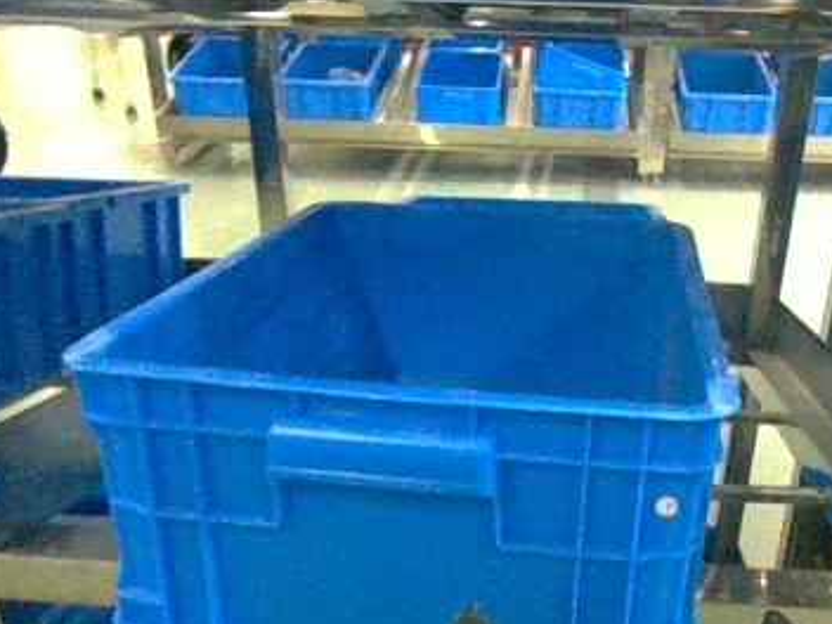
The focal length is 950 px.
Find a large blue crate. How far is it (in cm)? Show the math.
Location: (407, 455)
Opposite edges: (80, 389), (716, 459)
Size in the image = sqrt((716 - 80)^2 + (459 - 389)^2) = 640 px
Physical size ≈ 30.7 cm
Distance from the camera = focal length * physical size / size in the image = 950 * 30.7 / 640 = 45.6 cm
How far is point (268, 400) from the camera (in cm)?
44.7
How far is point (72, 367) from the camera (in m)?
0.458
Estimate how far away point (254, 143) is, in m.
1.178
